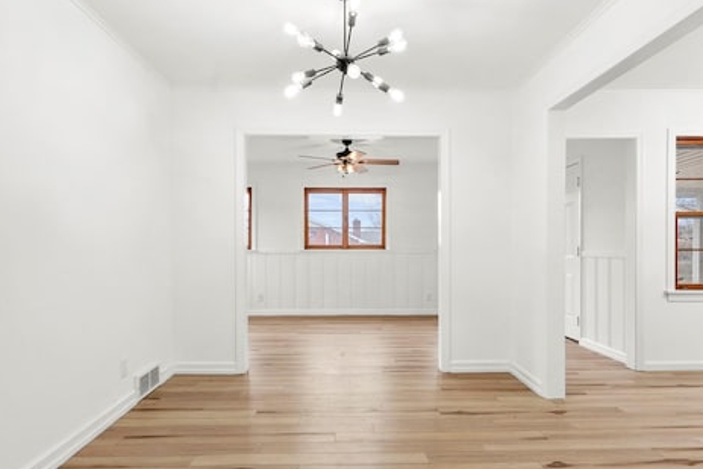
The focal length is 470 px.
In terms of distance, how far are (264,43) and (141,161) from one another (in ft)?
4.12

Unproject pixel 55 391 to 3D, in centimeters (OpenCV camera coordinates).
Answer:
(-153, 81, 243)

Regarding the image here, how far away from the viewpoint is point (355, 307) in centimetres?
765

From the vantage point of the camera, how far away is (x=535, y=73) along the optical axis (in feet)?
12.4

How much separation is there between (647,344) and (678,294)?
21.3 inches

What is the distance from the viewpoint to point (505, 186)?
169 inches

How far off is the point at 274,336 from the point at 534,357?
3315 millimetres

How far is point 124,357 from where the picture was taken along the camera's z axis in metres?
3.24

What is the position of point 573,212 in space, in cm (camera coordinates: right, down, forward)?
(268, -27, 575)

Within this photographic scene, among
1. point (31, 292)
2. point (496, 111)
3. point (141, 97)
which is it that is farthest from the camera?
point (496, 111)

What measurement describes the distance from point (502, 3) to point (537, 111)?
4.11 feet

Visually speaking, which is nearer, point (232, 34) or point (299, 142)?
point (232, 34)

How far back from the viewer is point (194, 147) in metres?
4.16

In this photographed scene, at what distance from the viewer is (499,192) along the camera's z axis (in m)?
4.29

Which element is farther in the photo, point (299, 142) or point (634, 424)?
point (299, 142)

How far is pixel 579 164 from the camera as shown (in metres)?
5.50

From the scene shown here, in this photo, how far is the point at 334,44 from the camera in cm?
326

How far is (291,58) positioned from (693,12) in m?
2.43

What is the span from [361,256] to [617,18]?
215 inches

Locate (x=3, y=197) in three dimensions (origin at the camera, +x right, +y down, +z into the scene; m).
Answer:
(-1.51, -0.16, 2.05)

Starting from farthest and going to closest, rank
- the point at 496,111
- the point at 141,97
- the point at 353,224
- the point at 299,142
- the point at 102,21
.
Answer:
the point at 353,224, the point at 299,142, the point at 496,111, the point at 141,97, the point at 102,21

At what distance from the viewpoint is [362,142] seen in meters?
6.30
